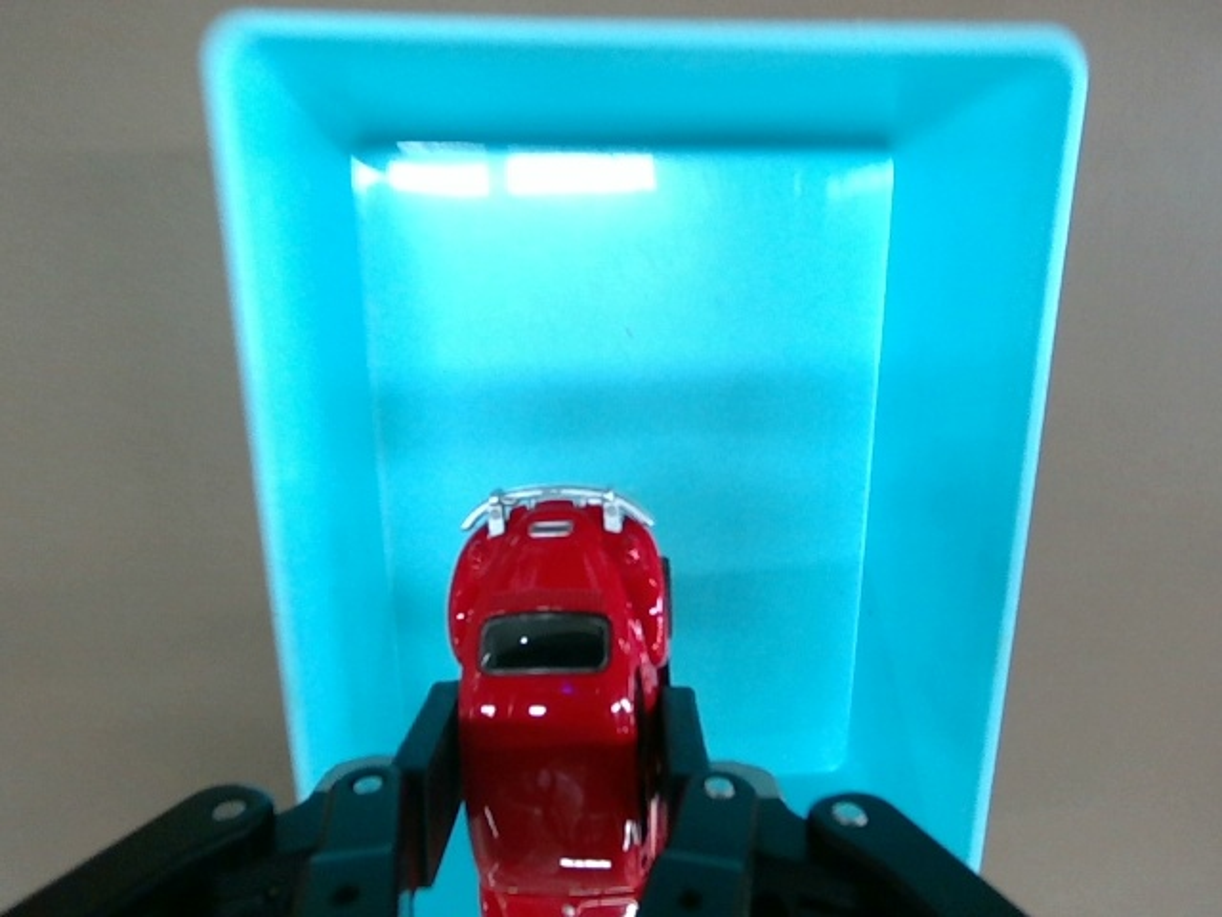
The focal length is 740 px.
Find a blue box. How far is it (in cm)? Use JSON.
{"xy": [728, 272], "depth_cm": 31.2}
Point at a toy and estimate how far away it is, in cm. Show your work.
Location: (558, 593)
Opposite edges: (459, 702), (657, 702)
Size in pixels = 657 - 459 = 198 px
True size ~ 3.8 cm
Distance from the camera = focal length * true size / size in pixels = 740 * 3.8 / 198 = 14.2 cm
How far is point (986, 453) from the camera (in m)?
0.251
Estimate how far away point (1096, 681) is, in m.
0.376
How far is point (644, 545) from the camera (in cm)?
15.2
